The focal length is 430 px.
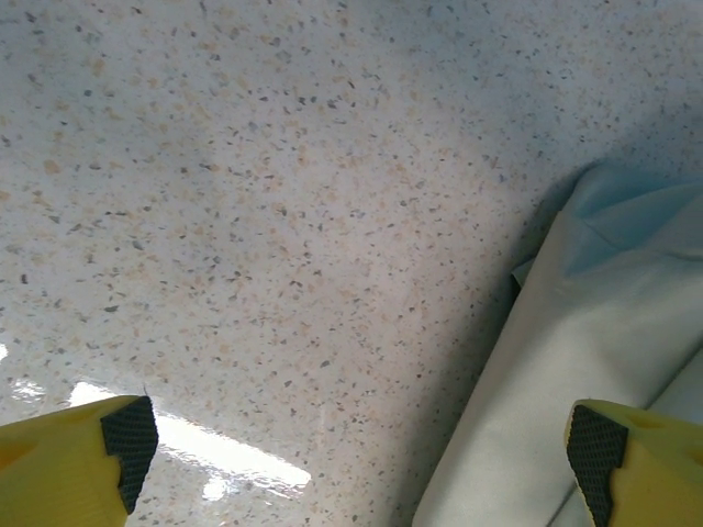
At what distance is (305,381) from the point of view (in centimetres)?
19.6

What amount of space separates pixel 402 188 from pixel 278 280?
0.068 metres

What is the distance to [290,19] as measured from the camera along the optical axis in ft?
0.513

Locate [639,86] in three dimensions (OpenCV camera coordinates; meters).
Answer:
(0.158, -0.097, 0.231)

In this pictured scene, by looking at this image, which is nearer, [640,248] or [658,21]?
[640,248]

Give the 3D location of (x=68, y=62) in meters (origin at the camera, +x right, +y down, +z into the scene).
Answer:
(-0.090, -0.064, 0.135)

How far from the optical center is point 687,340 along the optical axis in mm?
171

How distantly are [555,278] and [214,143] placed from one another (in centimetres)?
15.2

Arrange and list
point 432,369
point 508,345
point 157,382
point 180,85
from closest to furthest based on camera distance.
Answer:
point 180,85
point 157,382
point 508,345
point 432,369

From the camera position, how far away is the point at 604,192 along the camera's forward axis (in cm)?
21.7

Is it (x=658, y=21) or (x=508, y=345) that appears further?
(x=658, y=21)

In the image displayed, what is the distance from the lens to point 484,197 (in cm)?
21.0

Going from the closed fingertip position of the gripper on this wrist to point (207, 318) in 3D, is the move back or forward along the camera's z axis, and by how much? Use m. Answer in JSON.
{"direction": "forward", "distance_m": 0.079}

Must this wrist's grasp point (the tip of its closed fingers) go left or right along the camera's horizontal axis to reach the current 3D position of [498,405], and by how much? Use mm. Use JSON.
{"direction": "right", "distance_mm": 63}

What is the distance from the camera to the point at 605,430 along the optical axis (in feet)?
0.261

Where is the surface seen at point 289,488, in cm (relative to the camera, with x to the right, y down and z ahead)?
(-3.0, 11.0, 20.7)

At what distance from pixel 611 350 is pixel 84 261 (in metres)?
0.207

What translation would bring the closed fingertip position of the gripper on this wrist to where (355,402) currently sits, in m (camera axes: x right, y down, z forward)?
(0.001, 0.034, 0.117)

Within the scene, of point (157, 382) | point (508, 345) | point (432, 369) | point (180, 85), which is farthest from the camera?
point (432, 369)

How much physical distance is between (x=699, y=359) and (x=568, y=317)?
0.178ft

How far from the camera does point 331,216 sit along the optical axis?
18.2cm

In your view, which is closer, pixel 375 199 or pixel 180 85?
pixel 180 85

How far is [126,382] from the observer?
166 millimetres

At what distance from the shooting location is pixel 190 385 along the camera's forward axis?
176 millimetres

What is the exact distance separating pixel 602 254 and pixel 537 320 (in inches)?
1.68

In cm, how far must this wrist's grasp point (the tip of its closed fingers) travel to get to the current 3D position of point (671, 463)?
5.5

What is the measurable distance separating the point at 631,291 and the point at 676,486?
0.127m
